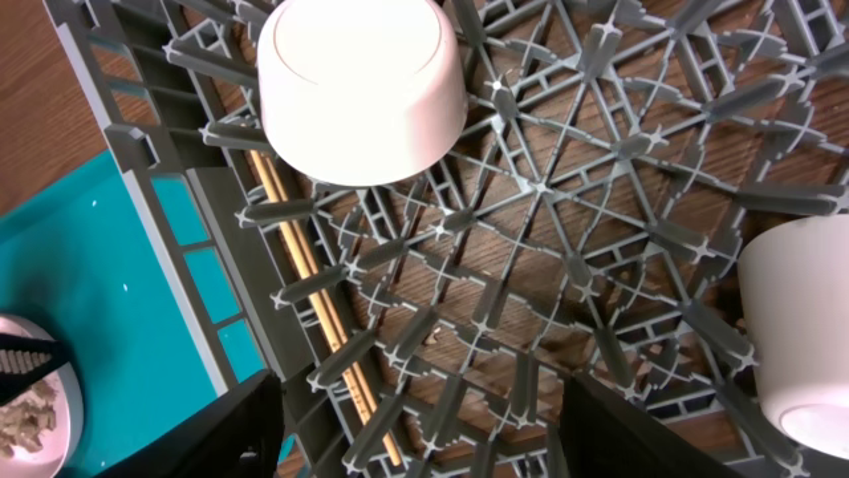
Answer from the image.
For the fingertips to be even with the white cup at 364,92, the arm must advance 129 mm.
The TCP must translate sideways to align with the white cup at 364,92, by 26 mm left.
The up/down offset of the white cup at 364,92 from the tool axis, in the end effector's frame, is 50 mm up.
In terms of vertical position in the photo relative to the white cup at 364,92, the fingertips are further down.
